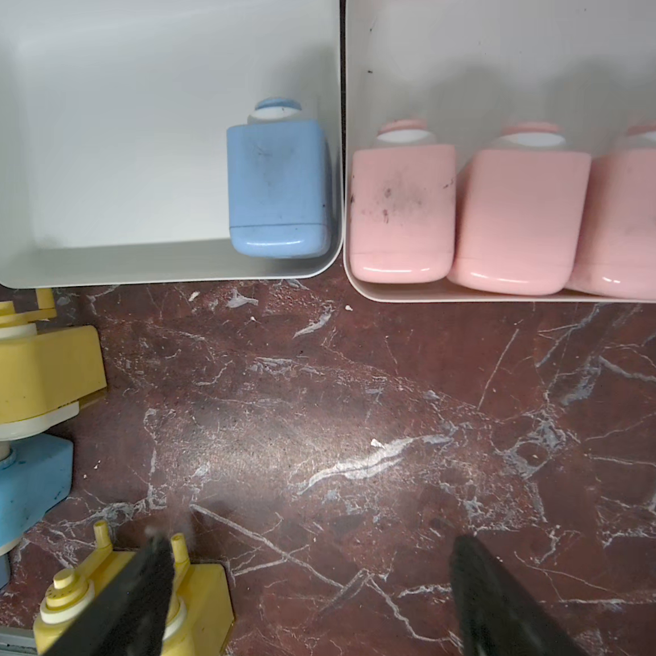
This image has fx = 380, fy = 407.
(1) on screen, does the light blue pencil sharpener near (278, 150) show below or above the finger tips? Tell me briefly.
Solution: The light blue pencil sharpener near (278, 150) appears above the finger tips in the photo.
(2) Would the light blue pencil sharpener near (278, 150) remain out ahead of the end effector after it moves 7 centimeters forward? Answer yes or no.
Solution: yes
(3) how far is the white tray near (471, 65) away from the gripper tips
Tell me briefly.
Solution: Distance is 28.1 centimeters.
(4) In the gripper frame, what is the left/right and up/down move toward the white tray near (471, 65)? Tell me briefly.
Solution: Move the gripper 10.2 centimeters right and 12.3 centimeters up.
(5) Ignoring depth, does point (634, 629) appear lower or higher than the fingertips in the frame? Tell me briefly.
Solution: Point (634, 629) is lower in the frame.
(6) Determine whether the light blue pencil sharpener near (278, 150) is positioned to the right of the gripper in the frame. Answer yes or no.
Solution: no
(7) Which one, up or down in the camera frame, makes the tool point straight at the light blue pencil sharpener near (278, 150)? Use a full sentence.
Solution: It has to go up to point at the light blue pencil sharpener near (278, 150).
